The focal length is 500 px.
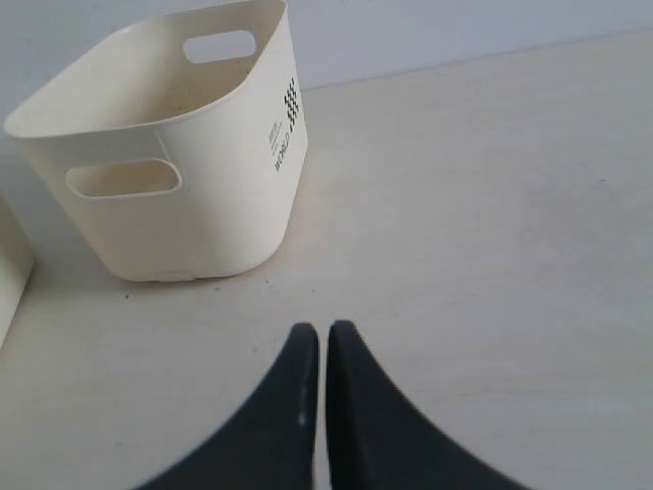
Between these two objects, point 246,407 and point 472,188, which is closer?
point 246,407

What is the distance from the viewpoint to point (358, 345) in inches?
4.09

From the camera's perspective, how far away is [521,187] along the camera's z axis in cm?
40.5

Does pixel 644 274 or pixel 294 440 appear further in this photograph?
pixel 644 274

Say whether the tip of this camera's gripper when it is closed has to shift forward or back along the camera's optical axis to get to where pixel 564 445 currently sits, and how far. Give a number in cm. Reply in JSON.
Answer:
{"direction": "forward", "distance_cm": 12.5}

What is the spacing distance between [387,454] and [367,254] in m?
0.310

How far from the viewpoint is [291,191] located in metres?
0.424

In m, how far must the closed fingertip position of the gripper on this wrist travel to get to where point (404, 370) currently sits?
0.188

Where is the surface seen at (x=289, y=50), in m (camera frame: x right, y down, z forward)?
(-0.031, -0.149, 0.436)

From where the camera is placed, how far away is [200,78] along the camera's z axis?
0.538 meters

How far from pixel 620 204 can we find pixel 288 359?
0.354m

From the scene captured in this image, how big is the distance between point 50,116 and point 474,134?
1.186 ft

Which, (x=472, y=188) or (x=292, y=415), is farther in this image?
(x=472, y=188)

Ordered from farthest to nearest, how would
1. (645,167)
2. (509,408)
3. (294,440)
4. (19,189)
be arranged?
1. (19,189)
2. (645,167)
3. (509,408)
4. (294,440)

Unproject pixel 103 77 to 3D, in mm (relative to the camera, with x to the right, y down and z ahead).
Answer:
(-200, -132, 458)

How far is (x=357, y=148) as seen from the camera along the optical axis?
499 mm

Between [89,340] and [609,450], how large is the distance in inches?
12.87

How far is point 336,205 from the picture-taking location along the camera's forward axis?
1.421 ft

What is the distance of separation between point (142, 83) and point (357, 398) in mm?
501

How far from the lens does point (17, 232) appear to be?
417 millimetres

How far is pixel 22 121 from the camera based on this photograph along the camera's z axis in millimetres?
340

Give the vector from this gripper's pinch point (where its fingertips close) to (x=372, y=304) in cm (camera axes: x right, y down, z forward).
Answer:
(3.3, 2.3, 21.7)

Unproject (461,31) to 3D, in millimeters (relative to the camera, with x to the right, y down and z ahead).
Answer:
(162, -228, 600)

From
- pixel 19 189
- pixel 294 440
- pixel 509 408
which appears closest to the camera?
pixel 294 440

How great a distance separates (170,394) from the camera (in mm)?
312

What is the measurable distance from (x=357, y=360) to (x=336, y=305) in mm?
248

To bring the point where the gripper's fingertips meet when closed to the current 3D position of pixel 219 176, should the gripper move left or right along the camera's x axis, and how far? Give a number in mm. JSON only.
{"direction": "left", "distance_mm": 67}
